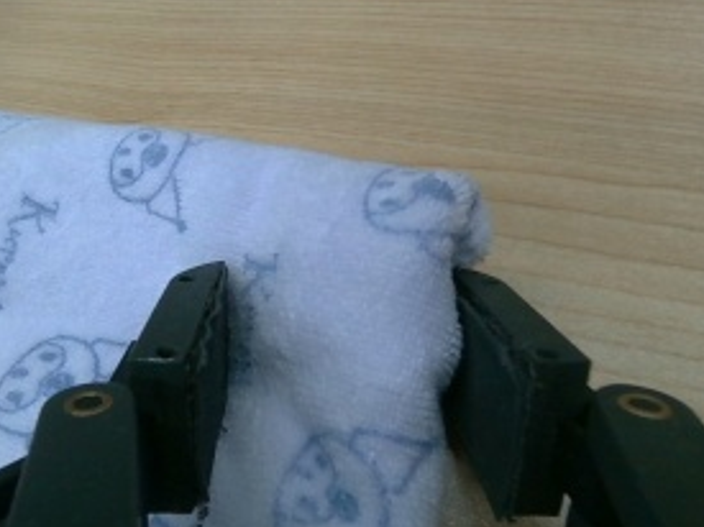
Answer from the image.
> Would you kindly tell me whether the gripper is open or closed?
The gripper is open, with its fingers apart around some fabric.
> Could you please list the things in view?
Printed towel, wooden surface, gripper fingers
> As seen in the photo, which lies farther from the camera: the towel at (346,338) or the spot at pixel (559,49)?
The spot at pixel (559,49).
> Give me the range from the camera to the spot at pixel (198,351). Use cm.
6.9 centimetres.
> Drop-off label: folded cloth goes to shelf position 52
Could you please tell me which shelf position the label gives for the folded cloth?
The label gives shelf position 52.
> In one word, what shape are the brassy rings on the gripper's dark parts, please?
Round
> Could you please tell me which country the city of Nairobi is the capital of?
Nairobi is the capital of Kenya.
